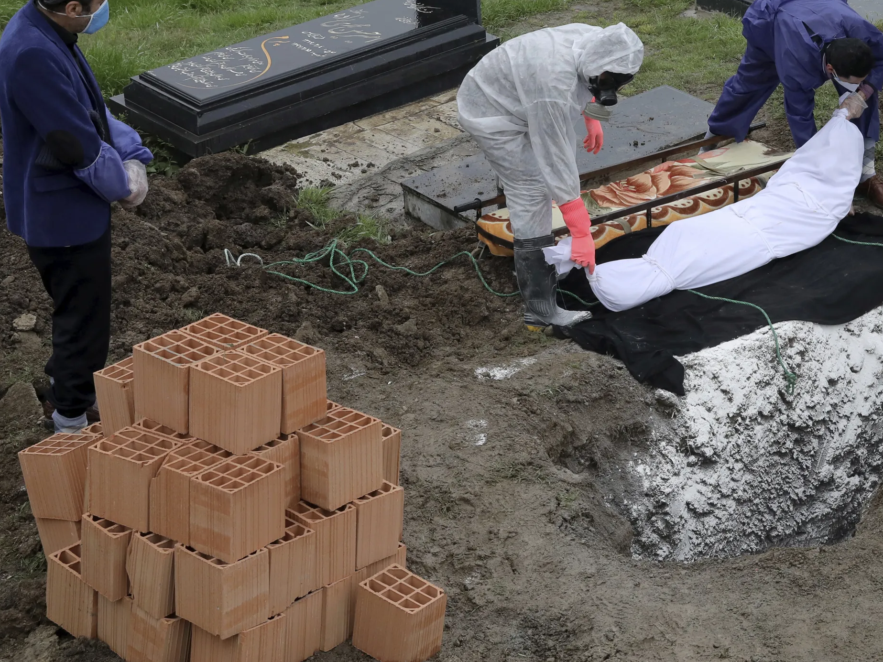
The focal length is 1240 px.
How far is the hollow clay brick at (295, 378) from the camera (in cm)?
348.4
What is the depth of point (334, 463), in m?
3.441
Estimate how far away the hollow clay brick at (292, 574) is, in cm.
334.6
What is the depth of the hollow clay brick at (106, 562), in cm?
338.5
